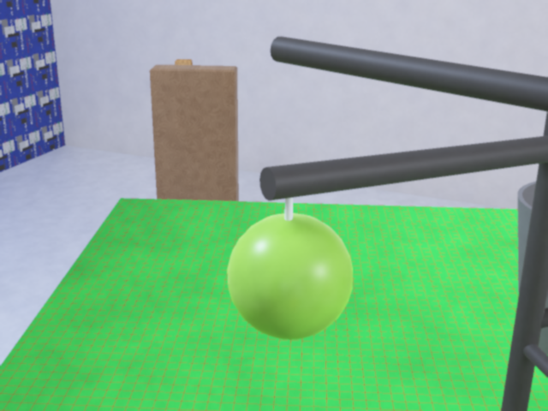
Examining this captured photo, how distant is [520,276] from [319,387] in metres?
0.162

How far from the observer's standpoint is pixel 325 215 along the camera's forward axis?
32.20 inches

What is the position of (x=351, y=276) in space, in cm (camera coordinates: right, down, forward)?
(2.6, 2.3, 23.4)

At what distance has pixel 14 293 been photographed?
2.493 m

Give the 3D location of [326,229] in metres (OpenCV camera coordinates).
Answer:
(0.017, 0.008, 0.234)

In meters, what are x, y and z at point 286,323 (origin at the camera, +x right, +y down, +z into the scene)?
(0.004, 0.037, 0.225)

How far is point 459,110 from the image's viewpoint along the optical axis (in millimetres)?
3224

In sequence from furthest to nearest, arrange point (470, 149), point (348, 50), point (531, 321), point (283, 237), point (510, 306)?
point (510, 306) > point (348, 50) > point (531, 321) > point (470, 149) > point (283, 237)

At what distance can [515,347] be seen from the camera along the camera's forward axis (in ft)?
1.048

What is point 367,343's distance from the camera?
1.857 ft

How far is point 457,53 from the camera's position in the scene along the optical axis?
10.312 ft

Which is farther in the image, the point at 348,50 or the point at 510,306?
the point at 510,306

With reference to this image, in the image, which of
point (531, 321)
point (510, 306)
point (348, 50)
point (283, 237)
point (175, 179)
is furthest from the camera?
point (175, 179)

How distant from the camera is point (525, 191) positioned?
469 mm

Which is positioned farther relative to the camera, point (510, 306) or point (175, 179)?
point (175, 179)

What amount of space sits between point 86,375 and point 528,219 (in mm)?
331

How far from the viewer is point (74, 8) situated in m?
3.825

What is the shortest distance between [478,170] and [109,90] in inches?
151.15

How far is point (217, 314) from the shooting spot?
0.607m

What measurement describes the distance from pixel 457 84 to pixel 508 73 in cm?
2.2

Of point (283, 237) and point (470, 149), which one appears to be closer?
point (283, 237)

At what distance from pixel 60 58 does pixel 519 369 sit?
3.984m

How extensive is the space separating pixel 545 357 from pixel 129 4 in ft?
12.031
